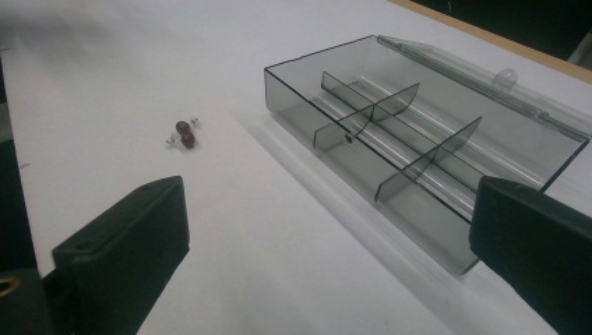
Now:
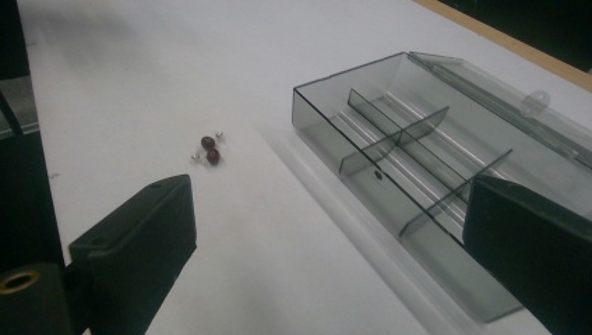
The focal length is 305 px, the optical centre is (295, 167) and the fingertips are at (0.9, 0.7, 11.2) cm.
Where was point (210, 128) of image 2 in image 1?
[185, 115]
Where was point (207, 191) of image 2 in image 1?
[182, 172]
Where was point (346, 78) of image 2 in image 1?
[318, 60]
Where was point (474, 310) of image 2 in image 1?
[453, 266]
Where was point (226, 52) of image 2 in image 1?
[203, 48]
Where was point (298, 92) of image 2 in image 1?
[269, 72]
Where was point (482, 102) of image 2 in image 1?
[449, 74]
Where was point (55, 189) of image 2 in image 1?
[25, 178]
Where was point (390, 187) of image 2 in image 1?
[362, 151]
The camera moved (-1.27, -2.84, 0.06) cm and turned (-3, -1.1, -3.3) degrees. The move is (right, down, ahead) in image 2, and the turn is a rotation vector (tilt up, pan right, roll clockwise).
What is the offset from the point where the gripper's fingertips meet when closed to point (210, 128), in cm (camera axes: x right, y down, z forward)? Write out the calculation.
Same point in image 1: (185, 115)
Lens distortion: small
With the camera's turn undone = (185, 115) rotated by (3, 1.1, 3.3) degrees = (194, 93)
Shift in y = 93 - 128 = -35 px
Pixels from centre = 93 - 167 = -74 px
Depth = (focal length × move down - pixels from centre × move ahead) / shift = (305 × (-2.84) - (-74) × 0.06) / (-35) = (-866.2 - (-4.44)) / (-35) = -861.76 / (-35) = 24.6 cm
Right of the camera = (x - centre x) × depth / focal length = (210 - 295) × 24.6 / 305 = -6.9 cm
Down from the camera = (y - centre y) × depth / focal length = (128 - 167) × 24.6 / 305 = -3.1 cm
Offset = (right, down, depth) - fingertips = (-6.9, -3.1, 24.6) - (0.9, 0.7, 11.2) = (-7.8, -3.8, 13.4) cm
Would closing now pinch that exact spot? no
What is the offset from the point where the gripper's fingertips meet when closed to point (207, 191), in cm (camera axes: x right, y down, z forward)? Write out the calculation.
Same point in image 1: (182, 172)
Lens distortion: small
With the camera's turn undone = (182, 172) rotated by (3, 1.1, 3.3) degrees = (189, 150)
Shift in y = 150 - 191 = -41 px
Pixels from centre = 150 - 167 = -17 px
Depth = (focal length × move down - pixels from centre × move ahead) / shift = (305 × (-2.84) - (-17) × 0.06) / (-41) = (-866.2 - (-1.02)) / (-41) = -865.18 / (-41) = 21.1 cm
Right of the camera = (x - centre x) × depth / focal length = (207 - 295) × 21.1 / 305 = -6.1 cm
Down from the camera = (y - centre y) × depth / focal length = (191 - 167) × 21.1 / 305 = 1.7 cm
Offset = (right, down, depth) - fingertips = (-6.1, 1.7, 21.1) - (0.9, 0.7, 11.2) = (-7.0, 1.0, 9.9) cm
Would closing now pinch that exact spot? no
